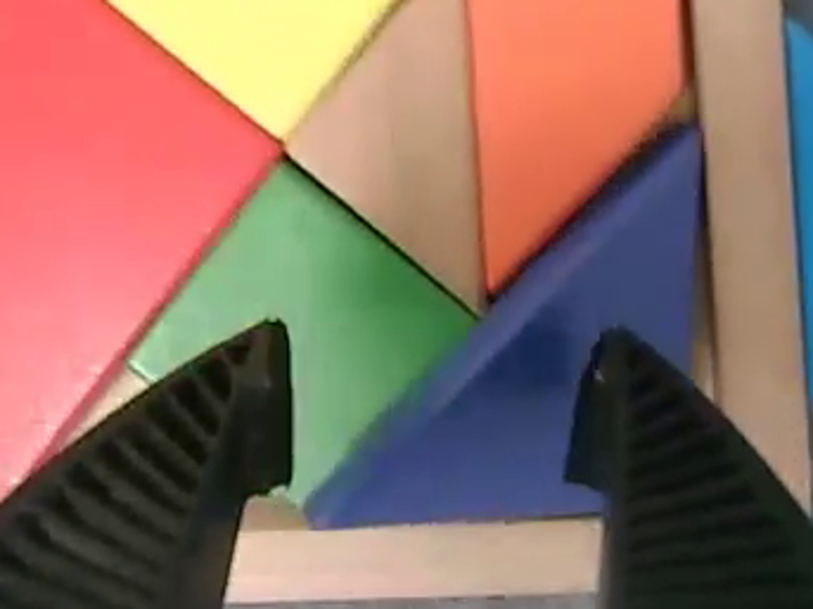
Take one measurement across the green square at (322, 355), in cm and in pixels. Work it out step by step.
Actual size ≈ 3.4 cm
Endpoints: (202, 261), (388, 408)
Size in pixels = √((388 - 202)² + (408 - 261)²) = 237 px
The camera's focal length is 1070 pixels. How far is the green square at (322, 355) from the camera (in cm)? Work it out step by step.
Depth = focal length · actual size / size in pixels = 1070 · 3.4 / 237 = 15.4 cm
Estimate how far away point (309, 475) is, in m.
0.16
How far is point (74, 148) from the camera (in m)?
0.15
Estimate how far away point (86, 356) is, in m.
0.16
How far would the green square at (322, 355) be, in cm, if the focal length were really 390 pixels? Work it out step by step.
Depth = focal length · actual size / size in pixels = 390 · 3.4 / 237 = 5.6 cm
